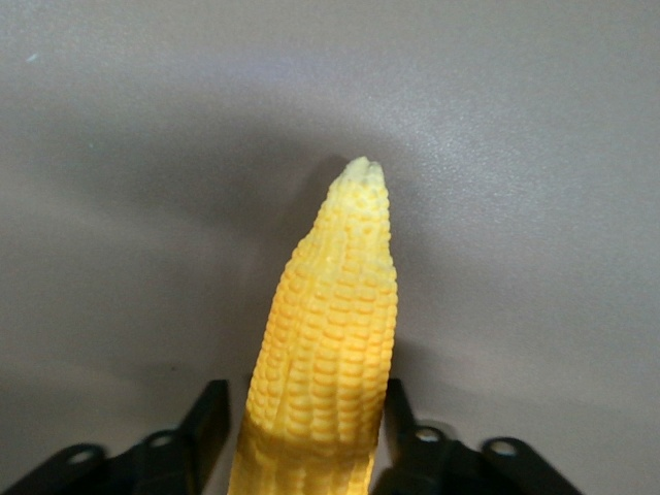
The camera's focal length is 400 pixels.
Input: To get my fingers lined up with the cob at (335, 310), which way and how far do I move sideways?
Output: right by 0.4 inches
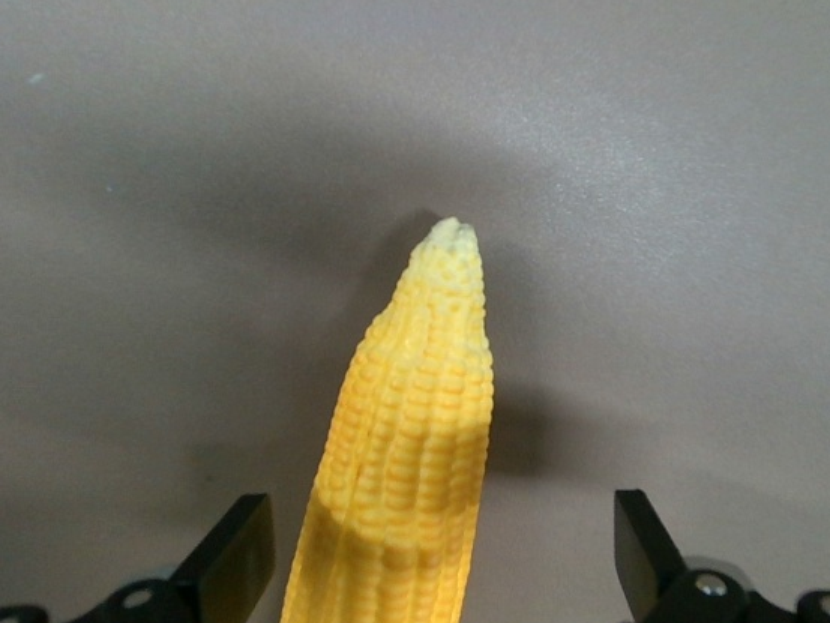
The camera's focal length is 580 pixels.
Input: To get my fingers lined up with the corn at (401, 449), which way and how far do I move sideways?
Output: left by 0.3 inches
